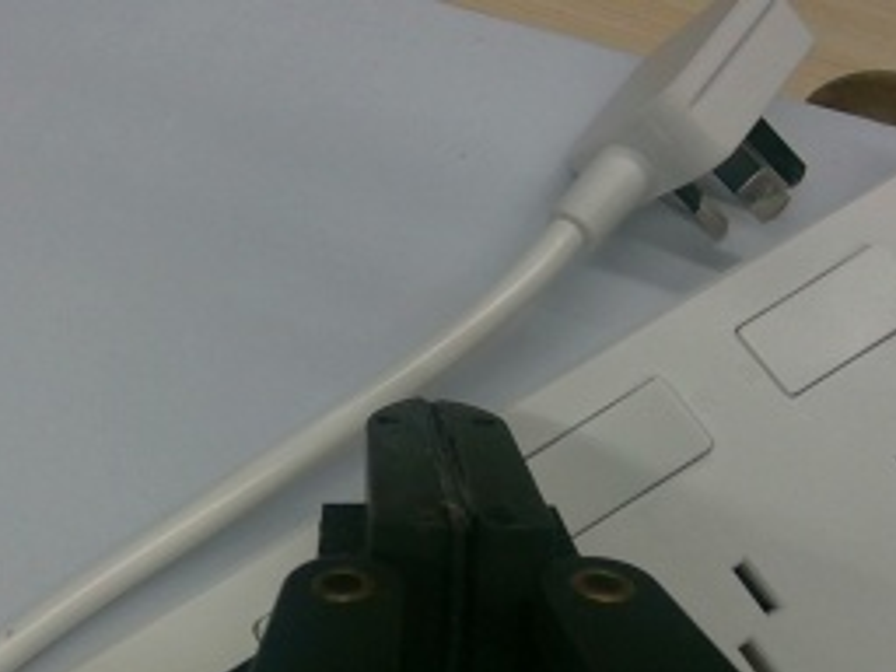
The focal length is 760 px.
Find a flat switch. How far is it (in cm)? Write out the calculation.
Position in the image: (621, 449)
Edges: (596, 417), (644, 491)
Size in pixels = √((644 - 596)² + (491 - 417)²) = 88 px
Real size ≈ 1.3 cm
Depth = focal length × real size / size in pixels = 760 × 1.3 / 88 = 11.2 cm
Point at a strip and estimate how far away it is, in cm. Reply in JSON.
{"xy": [883, 509], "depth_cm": 11.0}
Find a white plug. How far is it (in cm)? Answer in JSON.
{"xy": [719, 106], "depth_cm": 12.3}
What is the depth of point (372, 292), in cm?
15.4
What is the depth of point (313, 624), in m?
0.065
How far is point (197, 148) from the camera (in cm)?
16.8
